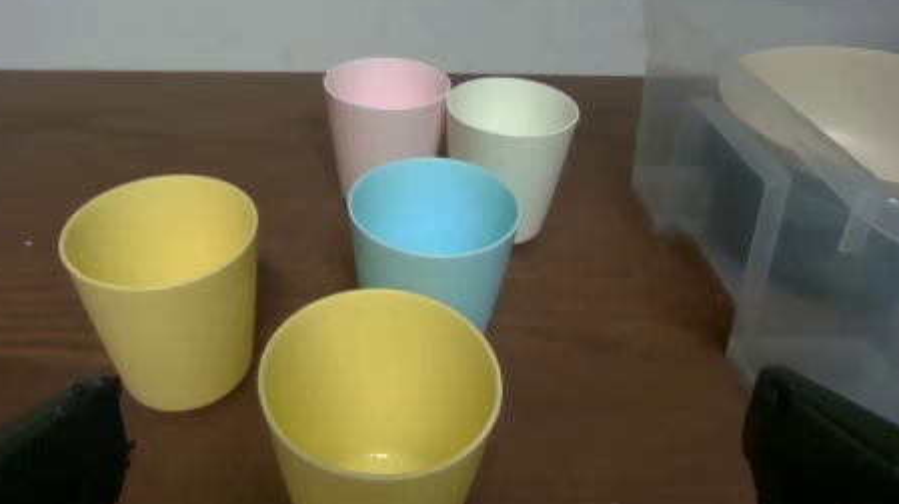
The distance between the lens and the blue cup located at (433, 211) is 32.2 cm.
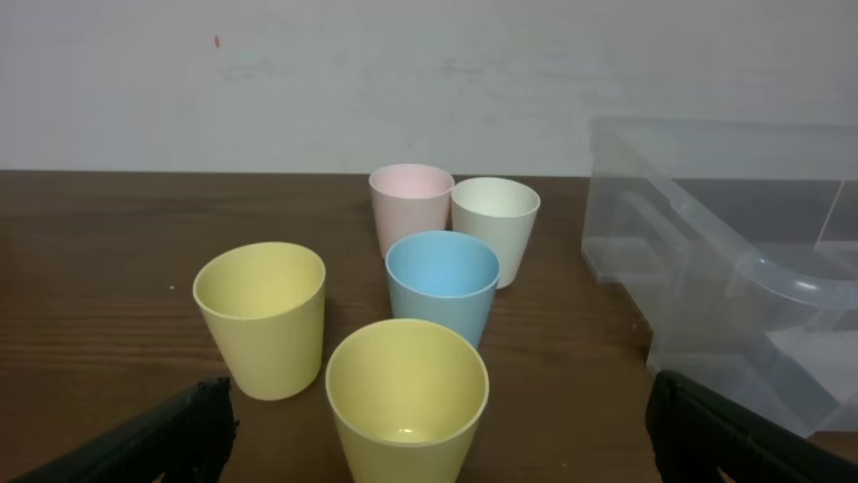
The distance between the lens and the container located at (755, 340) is 24.4 cm.
